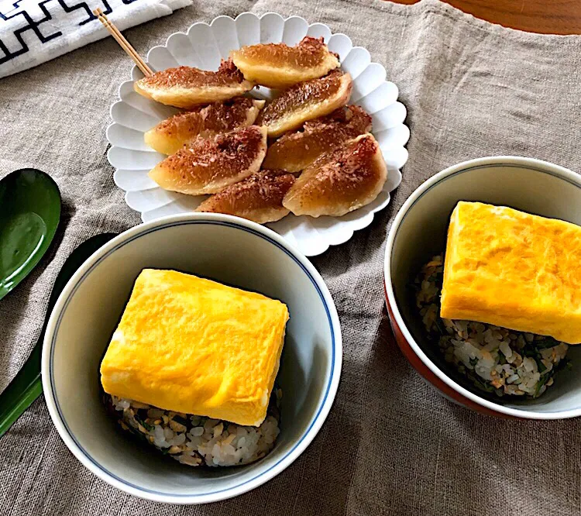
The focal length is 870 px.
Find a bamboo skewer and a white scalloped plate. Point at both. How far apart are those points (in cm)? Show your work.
Bamboo skewer: pixel (123, 43), depth ≈ 50.3 cm
White scalloped plate: pixel (209, 56), depth ≈ 52.4 cm
Gap across the image ≈ 4.8 cm
Depth gap = 52.4 − 50.3 = 2.1 cm
Straight-line distance = √(gap across the image² + depth gap²) = √(4.8² + 2.1²) = 5.2 cm
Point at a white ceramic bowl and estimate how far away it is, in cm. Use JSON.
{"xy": [223, 265], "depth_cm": 39.3}
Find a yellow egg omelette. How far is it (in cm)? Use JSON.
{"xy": [197, 348], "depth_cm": 34.4}
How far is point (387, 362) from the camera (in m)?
0.419
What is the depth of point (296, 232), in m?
0.463
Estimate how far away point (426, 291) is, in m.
0.390
